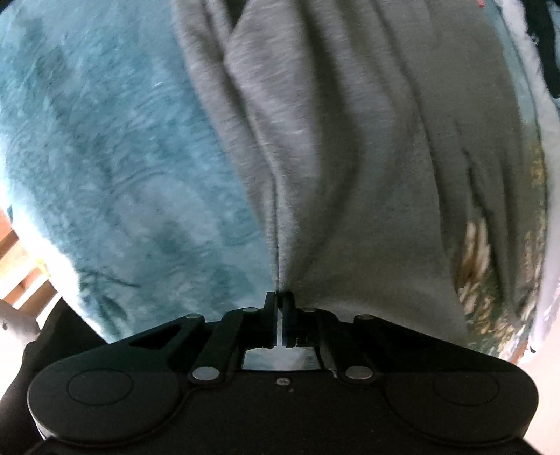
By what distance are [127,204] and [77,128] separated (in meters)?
0.07

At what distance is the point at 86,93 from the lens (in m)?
0.13

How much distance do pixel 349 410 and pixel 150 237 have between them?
0.568 ft

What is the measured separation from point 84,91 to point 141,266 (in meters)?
0.14

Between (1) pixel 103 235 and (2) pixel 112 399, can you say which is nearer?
(2) pixel 112 399

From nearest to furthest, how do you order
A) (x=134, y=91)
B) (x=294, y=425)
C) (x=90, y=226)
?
(x=294, y=425), (x=134, y=91), (x=90, y=226)

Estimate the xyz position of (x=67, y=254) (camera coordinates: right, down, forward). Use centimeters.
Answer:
(-18.7, 1.9, 16.6)

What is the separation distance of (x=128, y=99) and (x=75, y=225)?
0.11 m

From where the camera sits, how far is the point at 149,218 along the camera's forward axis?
0.17m

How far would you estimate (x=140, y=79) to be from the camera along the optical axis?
136 mm

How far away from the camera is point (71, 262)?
0.554ft

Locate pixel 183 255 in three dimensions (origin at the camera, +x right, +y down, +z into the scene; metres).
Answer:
(-0.074, 0.017, 0.181)

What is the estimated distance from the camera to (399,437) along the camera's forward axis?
0.117 feet

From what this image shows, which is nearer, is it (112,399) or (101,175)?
(112,399)

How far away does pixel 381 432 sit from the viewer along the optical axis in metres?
0.04

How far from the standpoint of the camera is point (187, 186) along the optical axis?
166mm

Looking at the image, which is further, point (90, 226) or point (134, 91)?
point (90, 226)

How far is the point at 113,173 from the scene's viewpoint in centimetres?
15.4

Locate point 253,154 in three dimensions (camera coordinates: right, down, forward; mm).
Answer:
(-18, -45, 144)

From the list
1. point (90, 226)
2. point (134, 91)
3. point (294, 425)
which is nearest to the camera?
point (294, 425)

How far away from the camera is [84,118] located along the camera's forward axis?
0.14 m

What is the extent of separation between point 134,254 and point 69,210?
0.229 ft

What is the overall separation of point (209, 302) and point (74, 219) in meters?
0.13
